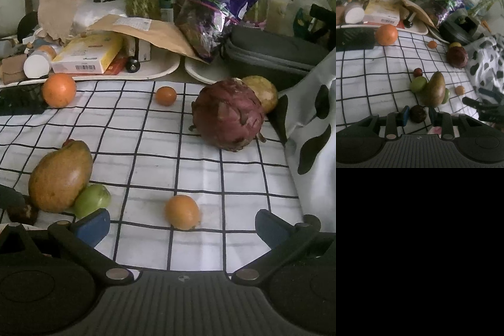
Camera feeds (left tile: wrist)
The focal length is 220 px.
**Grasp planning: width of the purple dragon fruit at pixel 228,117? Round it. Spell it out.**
eight centimetres

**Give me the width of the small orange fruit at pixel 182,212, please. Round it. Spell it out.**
three centimetres

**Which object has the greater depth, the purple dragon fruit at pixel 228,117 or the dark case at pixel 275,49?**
the dark case

